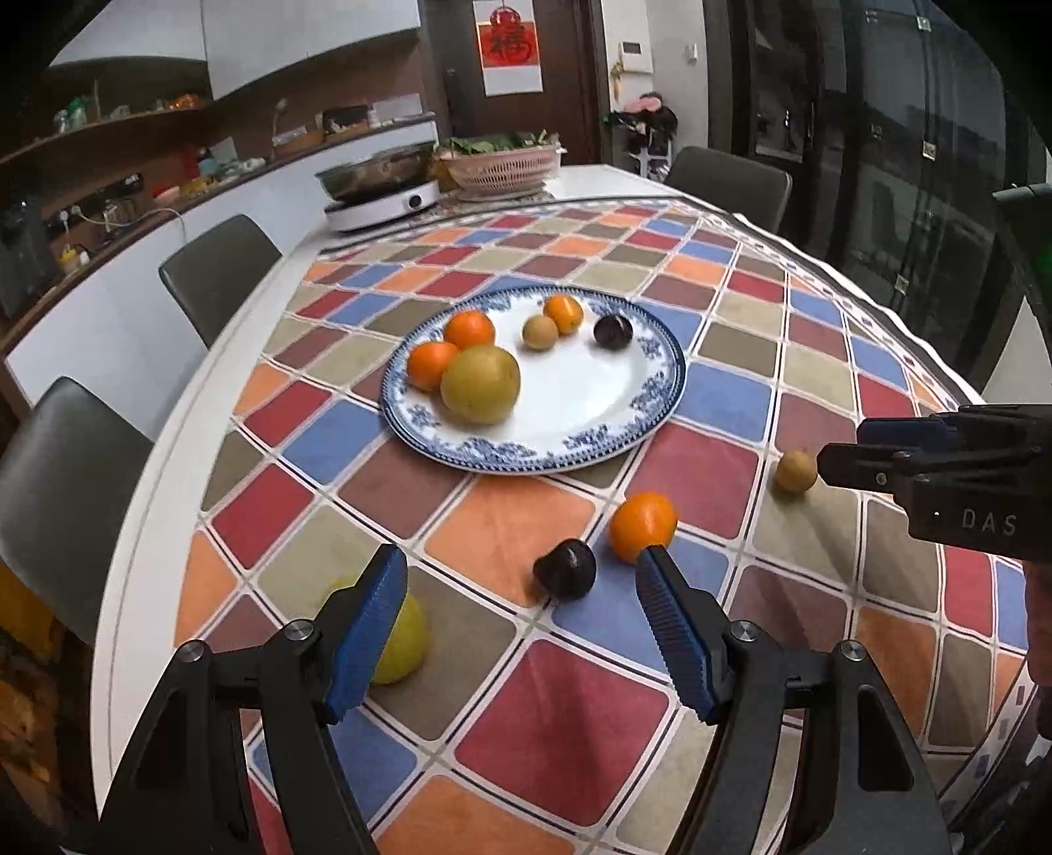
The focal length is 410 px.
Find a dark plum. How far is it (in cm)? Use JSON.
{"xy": [612, 329], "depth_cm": 28.5}
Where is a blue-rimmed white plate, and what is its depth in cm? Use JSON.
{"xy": [592, 440], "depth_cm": 22.6}
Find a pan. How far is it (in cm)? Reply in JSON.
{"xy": [381, 187], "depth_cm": 62.6}
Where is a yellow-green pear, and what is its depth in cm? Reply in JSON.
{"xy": [404, 647], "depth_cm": 14.3}
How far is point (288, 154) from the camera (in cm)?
133.0
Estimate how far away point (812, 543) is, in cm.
17.4
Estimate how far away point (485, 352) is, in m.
0.234
